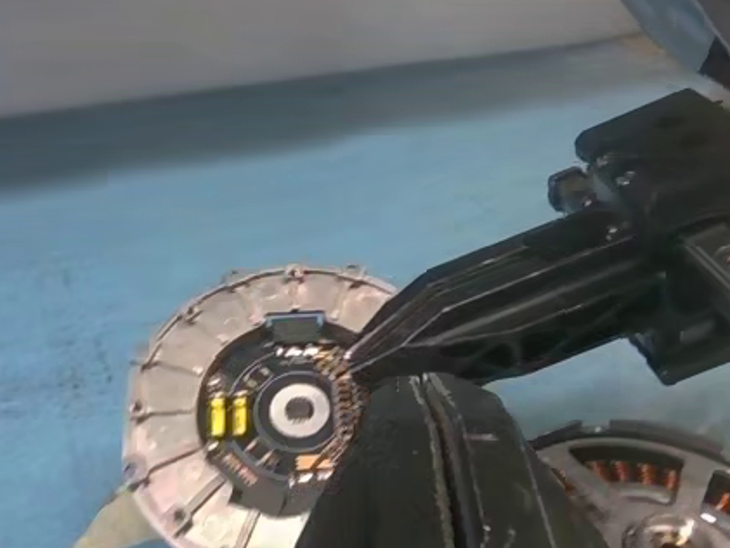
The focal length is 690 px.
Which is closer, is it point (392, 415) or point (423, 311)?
point (392, 415)

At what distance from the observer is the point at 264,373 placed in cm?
18.3

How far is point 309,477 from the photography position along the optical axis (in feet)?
0.55

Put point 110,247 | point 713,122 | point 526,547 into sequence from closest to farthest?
point 526,547 → point 713,122 → point 110,247

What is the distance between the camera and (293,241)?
363 millimetres

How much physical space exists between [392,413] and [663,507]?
0.364 feet

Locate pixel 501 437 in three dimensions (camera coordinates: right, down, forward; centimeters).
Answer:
(1.6, 1.9, 7.8)

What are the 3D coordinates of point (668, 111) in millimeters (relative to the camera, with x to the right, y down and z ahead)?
(72, -39, 167)

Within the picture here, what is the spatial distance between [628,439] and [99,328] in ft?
0.71

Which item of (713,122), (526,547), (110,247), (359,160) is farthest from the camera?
(359,160)

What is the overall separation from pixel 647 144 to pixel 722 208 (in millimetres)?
25

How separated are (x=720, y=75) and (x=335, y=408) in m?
0.11

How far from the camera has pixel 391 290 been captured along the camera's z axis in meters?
0.19

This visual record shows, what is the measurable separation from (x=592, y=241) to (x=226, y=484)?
106mm

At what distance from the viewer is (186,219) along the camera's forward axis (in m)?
0.39

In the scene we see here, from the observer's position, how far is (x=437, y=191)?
420 millimetres

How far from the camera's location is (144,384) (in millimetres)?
180

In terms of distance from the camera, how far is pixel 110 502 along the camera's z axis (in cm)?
20.6

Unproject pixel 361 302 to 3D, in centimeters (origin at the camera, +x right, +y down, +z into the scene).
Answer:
(-0.1, 0.8, 19.1)

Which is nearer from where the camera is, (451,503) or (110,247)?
(451,503)

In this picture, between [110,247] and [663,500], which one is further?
[110,247]

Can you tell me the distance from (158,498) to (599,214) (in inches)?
5.03

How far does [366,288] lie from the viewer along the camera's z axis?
19.4 cm
